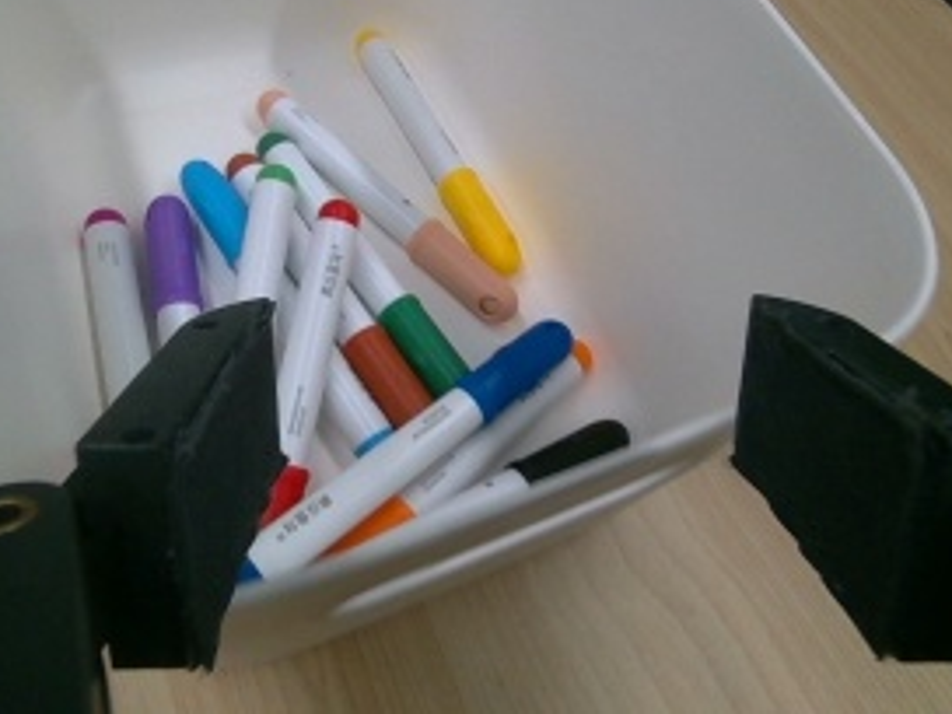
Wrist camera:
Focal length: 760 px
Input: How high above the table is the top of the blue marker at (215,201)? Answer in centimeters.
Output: 2.4 cm.
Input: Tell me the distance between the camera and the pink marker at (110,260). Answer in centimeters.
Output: 26.2 cm.
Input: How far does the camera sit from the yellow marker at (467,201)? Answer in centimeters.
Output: 29.4 cm.
